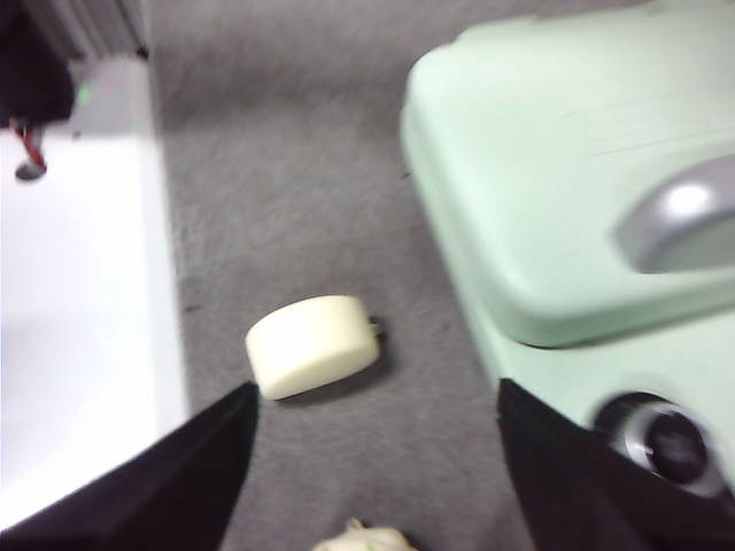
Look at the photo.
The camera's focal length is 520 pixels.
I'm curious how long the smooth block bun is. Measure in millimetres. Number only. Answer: 65
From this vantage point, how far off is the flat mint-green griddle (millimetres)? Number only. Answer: 224
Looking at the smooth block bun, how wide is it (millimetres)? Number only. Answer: 44
